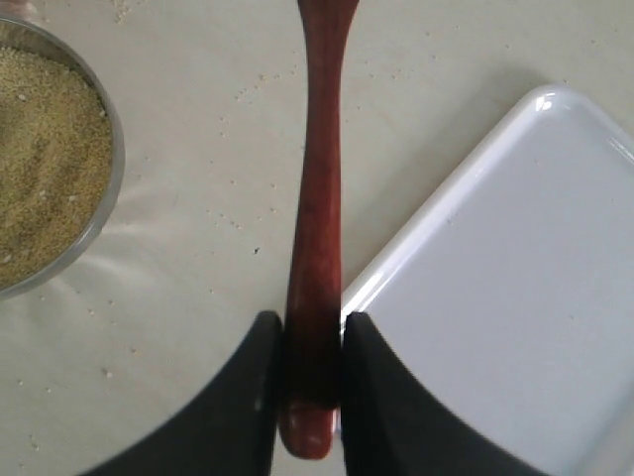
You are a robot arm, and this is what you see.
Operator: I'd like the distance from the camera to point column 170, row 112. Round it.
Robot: about 31 centimeters
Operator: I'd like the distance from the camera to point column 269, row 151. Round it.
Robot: about 31 centimeters
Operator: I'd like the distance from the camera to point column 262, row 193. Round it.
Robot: about 30 centimeters
